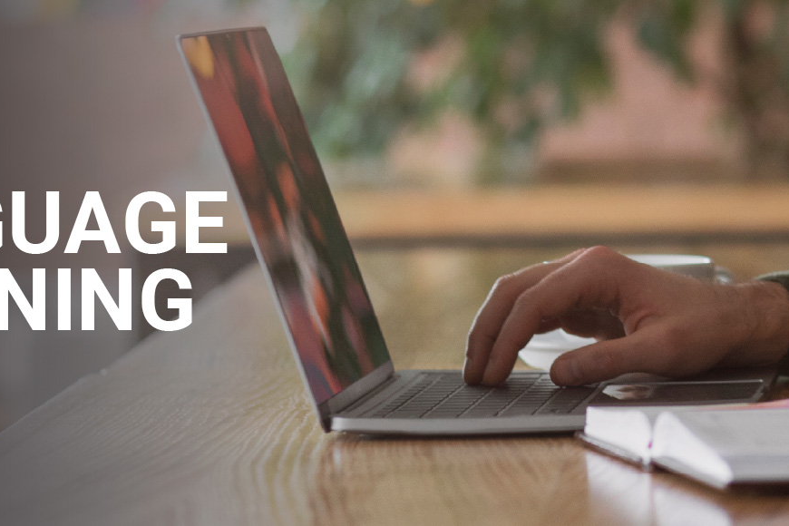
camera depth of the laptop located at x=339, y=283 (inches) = 50.2
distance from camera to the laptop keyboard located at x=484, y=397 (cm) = 122.2
